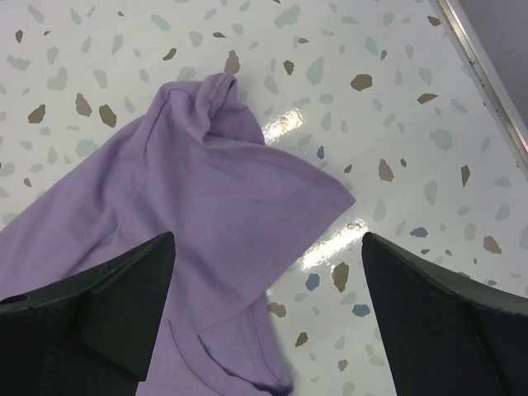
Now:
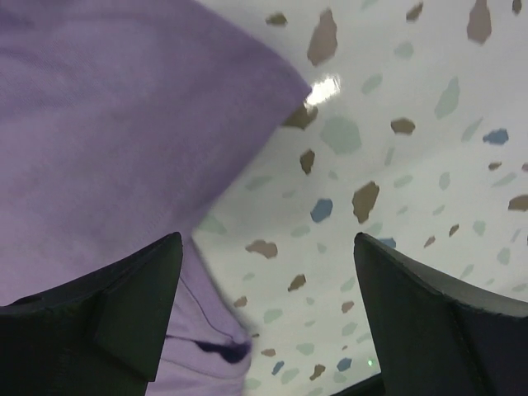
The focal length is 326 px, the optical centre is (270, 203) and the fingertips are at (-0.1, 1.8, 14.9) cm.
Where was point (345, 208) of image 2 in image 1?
[328, 280]
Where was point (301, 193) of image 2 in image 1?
[298, 270]
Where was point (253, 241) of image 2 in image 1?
[269, 303]
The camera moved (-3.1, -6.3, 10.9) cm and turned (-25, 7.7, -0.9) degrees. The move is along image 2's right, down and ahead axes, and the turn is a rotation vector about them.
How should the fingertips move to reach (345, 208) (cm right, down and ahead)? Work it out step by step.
In image 1: (328, 280)
Lens distortion: small
Corrected for the turn = (328, 280) rotated by (25, -7.7, 0.9) degrees = (283, 136)
Parallax in y = 136 - 208 = -72 px
Pixels from centre = 136 - 203 = -67 px
Depth = (focal length * move down - pixels from centre * move ahead) / parallax = (326 * (-6.3) - (-67) * 10.9) / (-72) = (-2053.8 - (-730.3)) / (-72) = -1323.5 / (-72) = 18.4 cm
Right of the camera = (x - centre x) * depth / focal length = (345 - 270) * 18.4 / 326 = 4.2 cm
Down from the camera = (y - centre y) * depth / focal length = (208 - 203) * 18.4 / 326 = 0.3 cm
Offset = (right, down, depth) - fingertips = (4.2, 0.3, 18.4) - (-0.1, 1.8, 14.9) = (4.3, -1.5, 3.5) cm
Between the fingers? no
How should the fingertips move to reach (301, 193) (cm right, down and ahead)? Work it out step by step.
In image 1: (298, 270)
Lens distortion: small
Corrected for the turn = (298, 270) rotated by (25, -7.7, 0.9) degrees = (254, 125)
Parallax in y = 125 - 193 = -68 px
Pixels from centre = 125 - 203 = -78 px
Depth = (focal length * move down - pixels from centre * move ahead) / parallax = (326 * (-6.3) - (-78) * 10.9) / (-68) = (-2053.8 - (-850.2)) / (-68) = -1203.6 / (-68) = 17.7 cm
Right of the camera = (x - centre x) * depth / focal length = (301 - 270) * 17.7 / 326 = 1.7 cm
Down from the camera = (y - centre y) * depth / focal length = (193 - 203) * 17.7 / 326 = -0.5 cm
Offset = (right, down, depth) - fingertips = (1.7, -0.5, 17.7) - (-0.1, 1.8, 14.9) = (1.8, -2.3, 2.8) cm
Between the fingers? no
